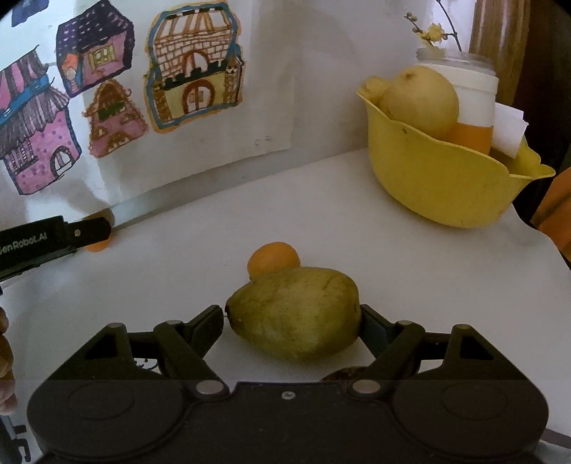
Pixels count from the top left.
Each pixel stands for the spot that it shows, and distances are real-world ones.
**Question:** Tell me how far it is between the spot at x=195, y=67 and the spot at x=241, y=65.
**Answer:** 4.0 centimeters

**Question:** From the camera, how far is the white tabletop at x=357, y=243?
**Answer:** 21.7 centimeters

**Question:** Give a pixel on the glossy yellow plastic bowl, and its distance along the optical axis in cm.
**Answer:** x=435, y=186, 19.0 centimeters

